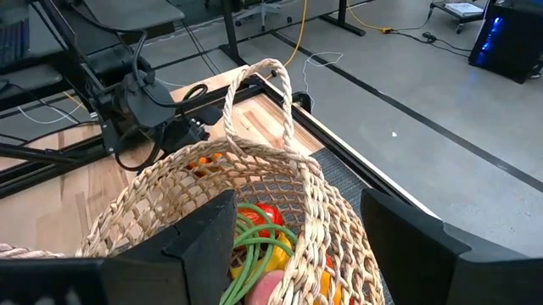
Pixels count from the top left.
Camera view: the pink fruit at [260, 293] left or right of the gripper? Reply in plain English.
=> Left, I think.
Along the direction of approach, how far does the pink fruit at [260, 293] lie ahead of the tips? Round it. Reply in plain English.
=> I'd say 16cm.
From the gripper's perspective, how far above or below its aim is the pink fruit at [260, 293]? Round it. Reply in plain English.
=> It's 23cm down.
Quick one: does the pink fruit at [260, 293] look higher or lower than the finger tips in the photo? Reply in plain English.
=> The pink fruit at [260, 293] is lower in the photo.
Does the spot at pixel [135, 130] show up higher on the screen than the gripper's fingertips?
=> Yes.
